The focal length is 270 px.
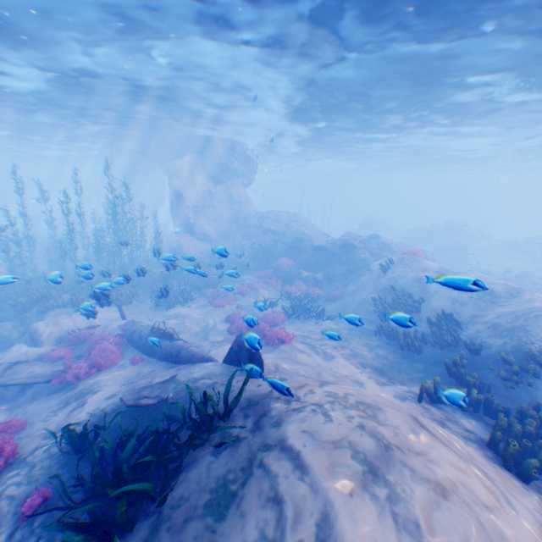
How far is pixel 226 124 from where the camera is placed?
912 inches

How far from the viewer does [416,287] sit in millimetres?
14242

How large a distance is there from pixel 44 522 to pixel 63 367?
7.52 metres

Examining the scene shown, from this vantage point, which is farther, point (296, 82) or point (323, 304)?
point (323, 304)

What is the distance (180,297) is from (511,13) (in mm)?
19887

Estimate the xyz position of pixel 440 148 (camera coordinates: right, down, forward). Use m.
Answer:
(19.44, -14.01, 31.03)

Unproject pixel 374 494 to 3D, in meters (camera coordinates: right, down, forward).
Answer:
(1.10, 2.38, 2.88)

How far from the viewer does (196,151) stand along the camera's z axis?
1076 inches

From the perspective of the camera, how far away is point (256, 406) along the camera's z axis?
4.88 meters

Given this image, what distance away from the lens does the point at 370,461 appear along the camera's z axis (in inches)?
126

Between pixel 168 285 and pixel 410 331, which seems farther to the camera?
pixel 168 285

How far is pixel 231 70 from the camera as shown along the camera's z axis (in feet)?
44.8

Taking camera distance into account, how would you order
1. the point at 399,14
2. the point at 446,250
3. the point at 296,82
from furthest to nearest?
1. the point at 446,250
2. the point at 296,82
3. the point at 399,14

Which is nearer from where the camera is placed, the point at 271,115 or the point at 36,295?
the point at 36,295

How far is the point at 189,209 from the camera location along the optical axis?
2455 cm

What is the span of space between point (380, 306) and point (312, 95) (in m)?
13.2

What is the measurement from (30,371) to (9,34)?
1336 cm

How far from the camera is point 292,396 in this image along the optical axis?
496 centimetres

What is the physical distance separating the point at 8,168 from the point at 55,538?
83.4 m

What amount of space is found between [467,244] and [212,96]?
3136 centimetres

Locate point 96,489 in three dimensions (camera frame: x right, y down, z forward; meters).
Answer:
(-2.46, 3.08, 3.83)

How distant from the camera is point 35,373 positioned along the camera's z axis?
9.34m

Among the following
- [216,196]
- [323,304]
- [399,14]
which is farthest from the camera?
[216,196]
